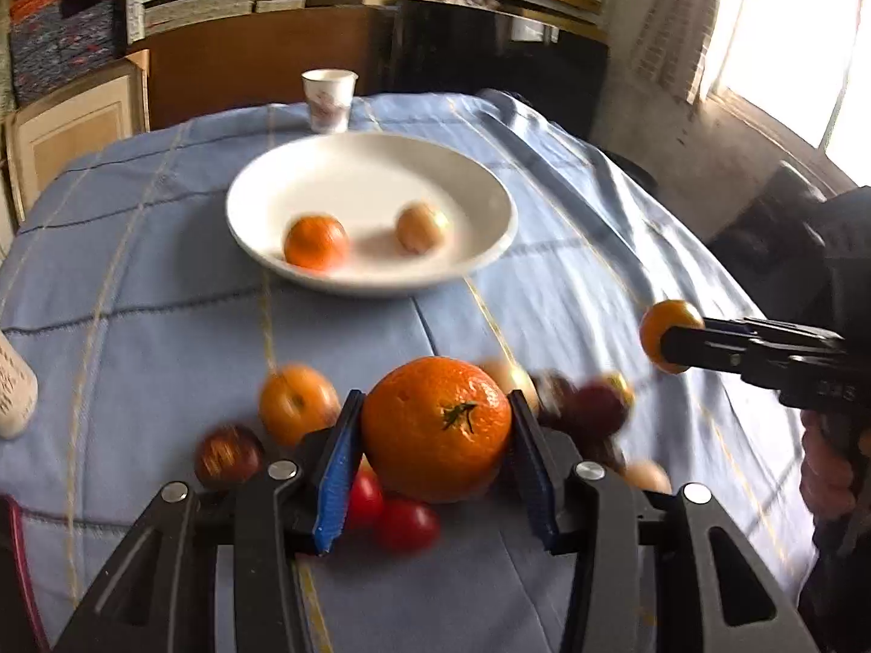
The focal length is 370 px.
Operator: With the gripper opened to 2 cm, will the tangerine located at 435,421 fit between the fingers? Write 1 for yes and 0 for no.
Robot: 0
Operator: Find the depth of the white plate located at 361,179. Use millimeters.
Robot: It's roughly 371 mm from the lens.
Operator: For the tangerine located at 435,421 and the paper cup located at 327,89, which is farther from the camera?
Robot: The more distant is the paper cup.
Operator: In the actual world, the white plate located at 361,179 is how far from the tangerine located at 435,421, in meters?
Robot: Straight line: 0.332 m.
